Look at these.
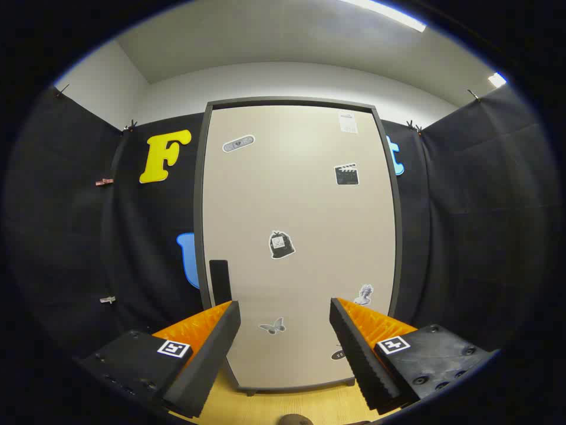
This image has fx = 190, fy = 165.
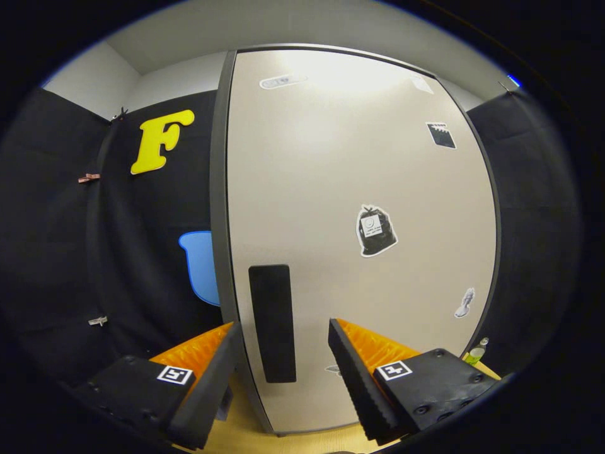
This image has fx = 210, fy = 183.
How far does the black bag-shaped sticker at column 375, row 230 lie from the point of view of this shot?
About 182 millimeters
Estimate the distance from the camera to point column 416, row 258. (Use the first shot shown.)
About 776 millimeters
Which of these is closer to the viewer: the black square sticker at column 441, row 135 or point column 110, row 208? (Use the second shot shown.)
The black square sticker at column 441, row 135
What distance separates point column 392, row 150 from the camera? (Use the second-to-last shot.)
About 837 millimeters
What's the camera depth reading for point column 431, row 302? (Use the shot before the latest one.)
About 669 millimeters
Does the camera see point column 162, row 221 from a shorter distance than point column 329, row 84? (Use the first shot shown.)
Yes
